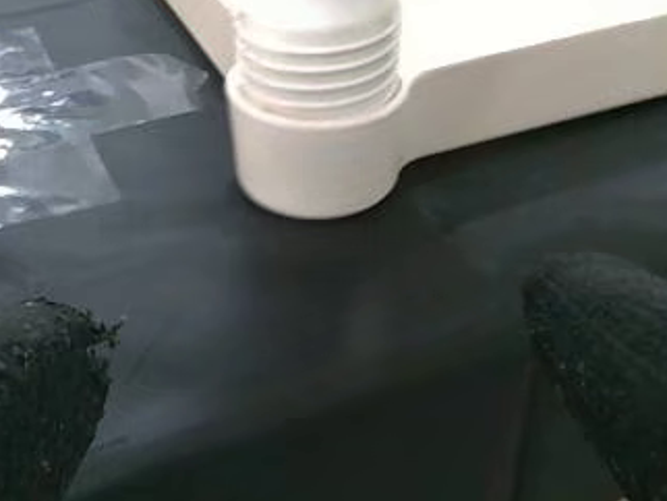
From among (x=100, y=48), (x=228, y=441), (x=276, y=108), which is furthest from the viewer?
(x=100, y=48)

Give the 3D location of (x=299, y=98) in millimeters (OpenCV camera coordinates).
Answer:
(-9, -41, 228)

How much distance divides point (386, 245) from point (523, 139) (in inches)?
2.85

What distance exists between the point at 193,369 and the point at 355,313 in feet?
0.145

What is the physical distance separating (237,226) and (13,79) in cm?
13.5

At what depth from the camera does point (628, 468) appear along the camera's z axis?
8.4 cm

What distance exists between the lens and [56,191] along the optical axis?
263mm

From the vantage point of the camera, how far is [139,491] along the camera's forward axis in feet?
0.591

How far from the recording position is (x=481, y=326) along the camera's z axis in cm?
21.7

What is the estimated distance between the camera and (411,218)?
9.79 inches

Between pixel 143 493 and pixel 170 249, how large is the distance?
0.080m

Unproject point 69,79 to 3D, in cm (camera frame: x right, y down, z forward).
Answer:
(-10.2, -6.6, 32.1)

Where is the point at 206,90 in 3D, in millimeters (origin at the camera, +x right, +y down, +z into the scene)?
(-47, -59, 312)

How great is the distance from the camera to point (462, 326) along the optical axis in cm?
21.6

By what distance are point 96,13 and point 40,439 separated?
0.319 meters

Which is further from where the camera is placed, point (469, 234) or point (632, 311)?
point (469, 234)

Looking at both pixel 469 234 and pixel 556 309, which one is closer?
pixel 556 309

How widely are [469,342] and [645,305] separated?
130 mm

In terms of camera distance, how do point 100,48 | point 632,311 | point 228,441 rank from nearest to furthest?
point 632,311 → point 228,441 → point 100,48

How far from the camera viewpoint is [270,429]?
0.192 metres

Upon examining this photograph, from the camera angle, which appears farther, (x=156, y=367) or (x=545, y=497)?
(x=545, y=497)

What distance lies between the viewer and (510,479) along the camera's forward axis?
239 millimetres

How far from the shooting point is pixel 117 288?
8.92 inches
